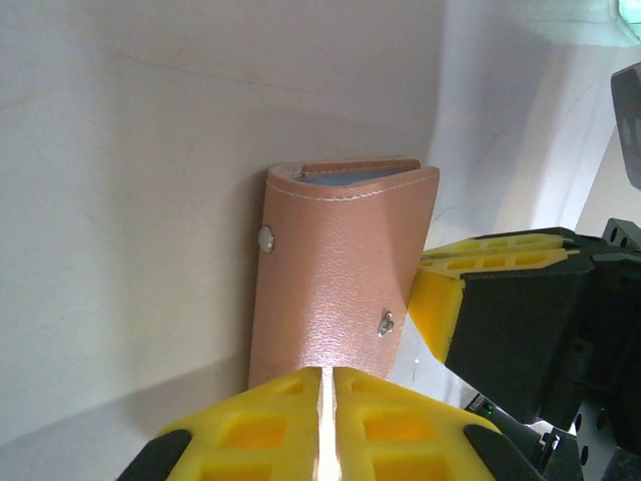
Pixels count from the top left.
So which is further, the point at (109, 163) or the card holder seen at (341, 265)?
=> card holder seen at (341, 265)
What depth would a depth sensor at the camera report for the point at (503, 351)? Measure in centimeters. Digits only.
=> 13.0
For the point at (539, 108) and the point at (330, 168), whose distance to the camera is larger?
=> point at (539, 108)
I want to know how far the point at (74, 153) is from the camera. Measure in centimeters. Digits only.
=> 6.6
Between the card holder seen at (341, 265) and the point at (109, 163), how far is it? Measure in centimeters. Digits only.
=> 5.8
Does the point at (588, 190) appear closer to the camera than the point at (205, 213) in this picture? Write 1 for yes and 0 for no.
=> 0
